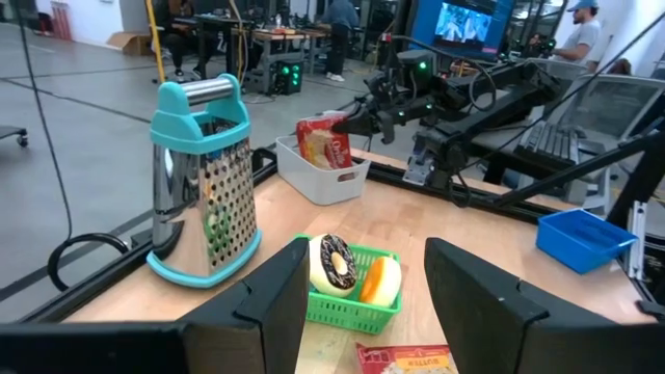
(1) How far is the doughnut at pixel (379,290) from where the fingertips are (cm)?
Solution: 30.0
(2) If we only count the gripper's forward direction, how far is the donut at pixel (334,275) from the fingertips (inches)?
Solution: 9.7
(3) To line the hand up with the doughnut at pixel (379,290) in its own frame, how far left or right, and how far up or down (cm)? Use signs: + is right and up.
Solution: [4.1, -18.7]
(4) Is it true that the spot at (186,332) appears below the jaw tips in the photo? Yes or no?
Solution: yes
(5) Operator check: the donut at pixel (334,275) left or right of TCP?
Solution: left
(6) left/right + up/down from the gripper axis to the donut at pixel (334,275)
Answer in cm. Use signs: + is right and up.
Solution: [-1.2, -17.7]
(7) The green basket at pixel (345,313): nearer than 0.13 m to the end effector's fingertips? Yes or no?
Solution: no
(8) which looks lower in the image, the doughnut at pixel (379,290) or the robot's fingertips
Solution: the doughnut at pixel (379,290)
